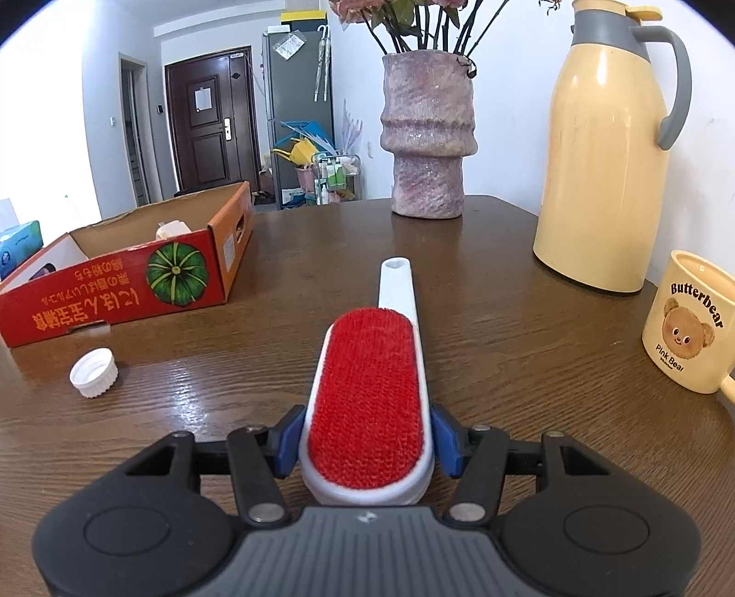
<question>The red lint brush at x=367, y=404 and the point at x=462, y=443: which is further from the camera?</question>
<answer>the red lint brush at x=367, y=404</answer>
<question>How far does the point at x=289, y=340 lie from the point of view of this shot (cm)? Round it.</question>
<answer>23 centimetres</answer>
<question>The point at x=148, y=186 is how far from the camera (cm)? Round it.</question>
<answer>298 centimetres</answer>
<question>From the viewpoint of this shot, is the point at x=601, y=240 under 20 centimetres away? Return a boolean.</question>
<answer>false</answer>
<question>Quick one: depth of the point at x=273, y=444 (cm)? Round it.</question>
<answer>9 centimetres</answer>
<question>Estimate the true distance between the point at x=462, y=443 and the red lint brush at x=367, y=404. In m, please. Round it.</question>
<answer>0.04 metres</answer>
